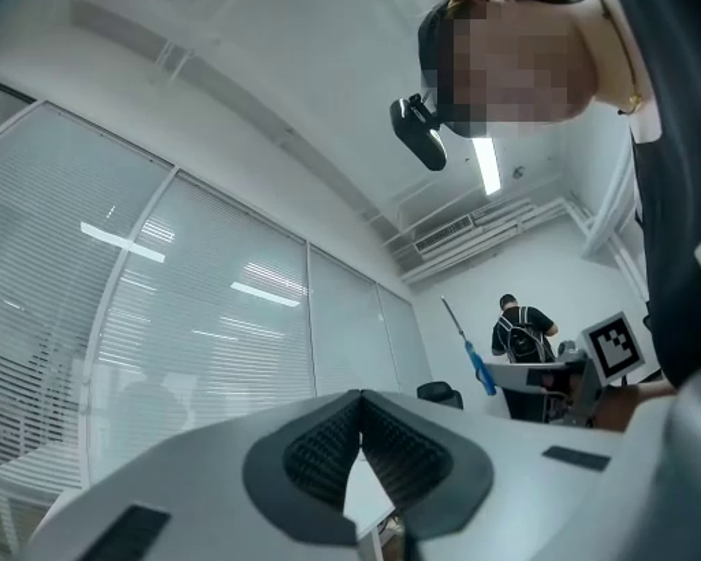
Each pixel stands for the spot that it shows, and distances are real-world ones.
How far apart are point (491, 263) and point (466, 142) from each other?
1.797m

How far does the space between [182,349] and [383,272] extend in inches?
93.76

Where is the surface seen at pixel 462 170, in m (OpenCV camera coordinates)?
(1.451, -1.452, 2.317)

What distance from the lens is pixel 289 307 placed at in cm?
127.7

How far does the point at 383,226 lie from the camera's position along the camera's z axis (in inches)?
125.06

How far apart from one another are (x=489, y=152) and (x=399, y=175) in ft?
3.628

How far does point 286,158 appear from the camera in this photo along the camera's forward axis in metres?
2.035

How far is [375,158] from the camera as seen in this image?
7.137 ft

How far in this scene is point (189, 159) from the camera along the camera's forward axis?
3.434ft

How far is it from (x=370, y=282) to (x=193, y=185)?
1.880 m

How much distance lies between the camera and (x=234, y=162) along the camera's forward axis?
1.377m

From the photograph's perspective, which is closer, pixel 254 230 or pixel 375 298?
pixel 254 230

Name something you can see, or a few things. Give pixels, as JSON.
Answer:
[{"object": "scissors", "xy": [469, 348]}]

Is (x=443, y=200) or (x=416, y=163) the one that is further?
(x=443, y=200)

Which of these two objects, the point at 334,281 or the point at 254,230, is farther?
the point at 334,281

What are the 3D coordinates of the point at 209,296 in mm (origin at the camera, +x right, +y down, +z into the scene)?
(-695, 73, 905)

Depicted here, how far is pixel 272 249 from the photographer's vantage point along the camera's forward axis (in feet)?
4.556

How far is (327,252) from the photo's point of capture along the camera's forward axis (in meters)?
1.875
